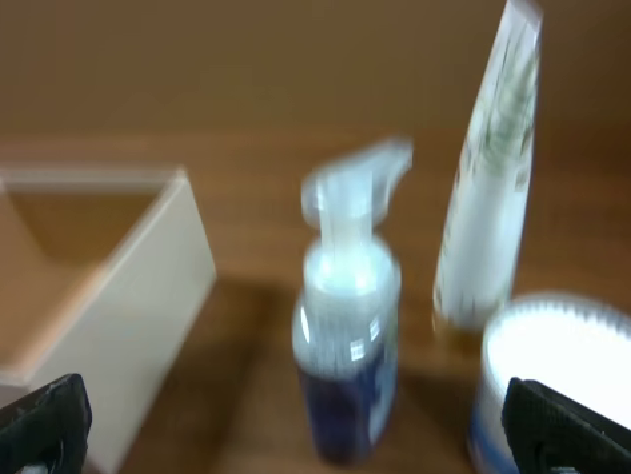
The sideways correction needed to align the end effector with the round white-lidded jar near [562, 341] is 4.8 inches to the right.
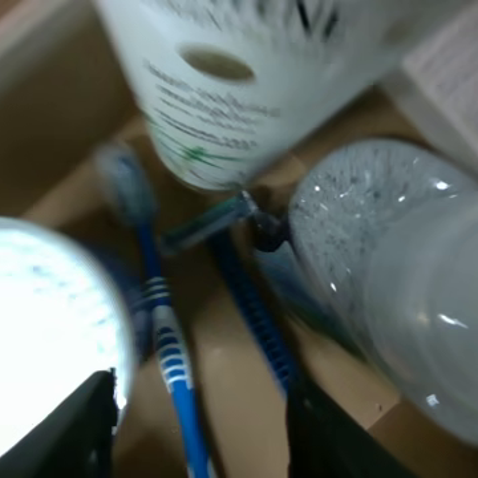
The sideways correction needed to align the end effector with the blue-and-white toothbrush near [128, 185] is 1.3 inches to the left.
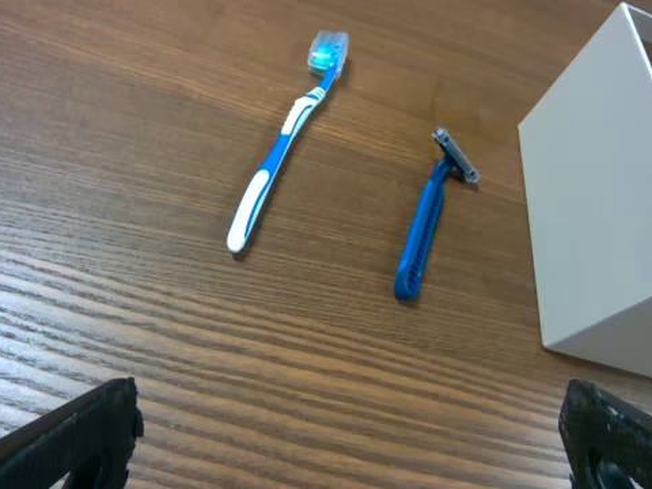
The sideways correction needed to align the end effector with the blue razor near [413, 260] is 1.3 inches to the right.
